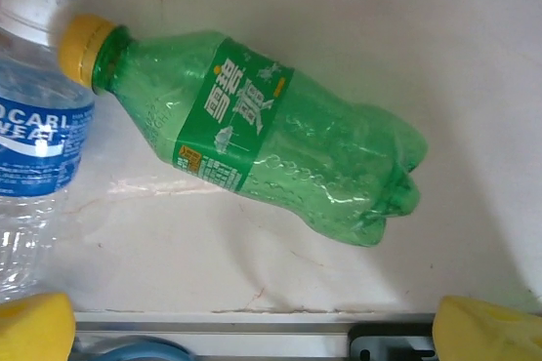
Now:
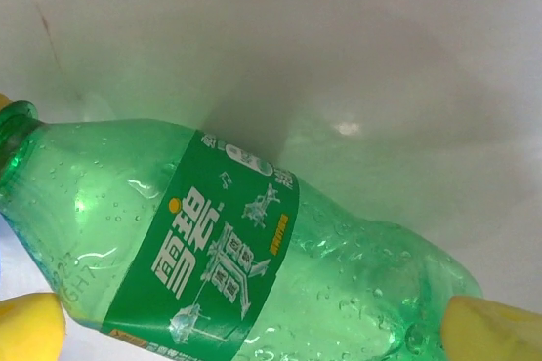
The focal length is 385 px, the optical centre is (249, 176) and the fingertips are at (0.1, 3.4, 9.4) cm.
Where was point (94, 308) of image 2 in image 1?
[171, 132]
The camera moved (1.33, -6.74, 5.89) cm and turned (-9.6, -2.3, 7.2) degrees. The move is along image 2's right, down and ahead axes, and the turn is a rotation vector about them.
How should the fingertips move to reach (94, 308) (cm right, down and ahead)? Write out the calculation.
Match in image 1: (171, 132)
Lens distortion: small
Corrected for the turn = (171, 132) rotated by (9.6, 2.3, -7.2) degrees = (176, 75)
Parallax in y = 75 − 308 = -233 px
Pixels from centre = 75 − 176 = -101 px
Depth = (focal length × move down − pixels from centre × move ahead) / parallax = (385 × (-6.74) − (-101) × 5.89) / (-233) = (-2594.9 − (-594.89)) / (-233) = -2000.01 / (-233) = 8.6 cm
Right of the camera = (x − centre x) × depth / focal length = (94 − 249) × 8.6 / 385 = -3.5 cm
Down from the camera = (y − centre y) × depth / focal length = (308 − 176) × 8.6 / 385 = 2.9 cm
Offset = (right, down, depth) − fingertips = (-3.5, 2.9, 8.6) − (0.1, 3.4, 9.4) = (-3.6, -0.5, -0.8) cm
Between the fingers? maybe
